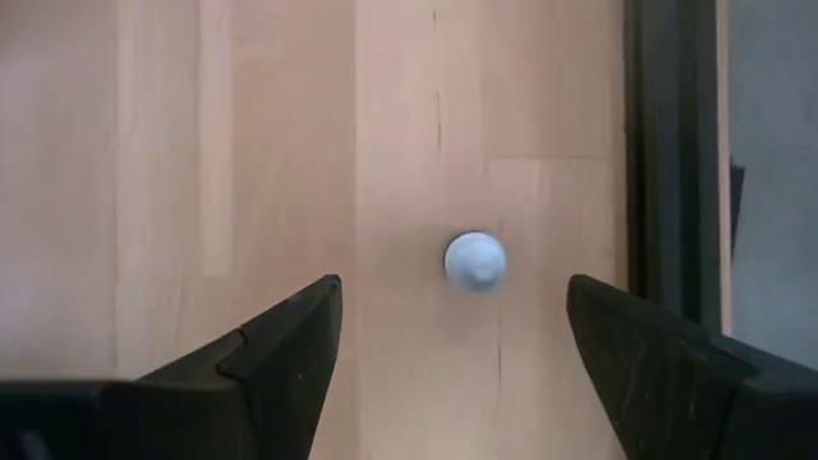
What's the planar correction from the current tool axis to the dark frame rail at 671,141?

Right by 0.077 m / up by 0.035 m

How much reach is still needed along the approach axis to get level with the dark frame rail at 671,141?

0.043 m

